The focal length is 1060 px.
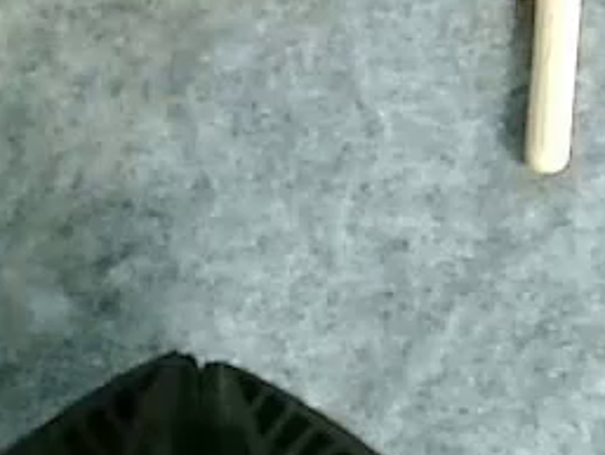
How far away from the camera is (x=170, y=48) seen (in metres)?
0.136

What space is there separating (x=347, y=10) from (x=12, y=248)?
2.09 inches

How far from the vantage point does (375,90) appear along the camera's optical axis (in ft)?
0.458

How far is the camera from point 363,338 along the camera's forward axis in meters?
0.137

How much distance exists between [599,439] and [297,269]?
1.77 inches

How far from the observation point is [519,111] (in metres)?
0.142

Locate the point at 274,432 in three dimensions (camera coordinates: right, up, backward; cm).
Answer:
(-0.3, -2.2, -11.3)

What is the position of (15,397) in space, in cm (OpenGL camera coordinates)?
(-3.5, -2.1, -12.9)

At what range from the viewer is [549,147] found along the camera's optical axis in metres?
0.138

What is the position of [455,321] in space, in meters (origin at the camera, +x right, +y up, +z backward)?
(0.020, -0.012, -0.139)

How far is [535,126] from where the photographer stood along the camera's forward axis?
139mm

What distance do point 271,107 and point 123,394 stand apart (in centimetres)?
4.2

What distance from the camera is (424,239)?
13.9 cm

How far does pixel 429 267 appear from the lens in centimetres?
13.9

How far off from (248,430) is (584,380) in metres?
0.051

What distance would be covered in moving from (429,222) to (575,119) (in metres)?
0.025

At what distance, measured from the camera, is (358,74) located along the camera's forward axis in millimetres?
139
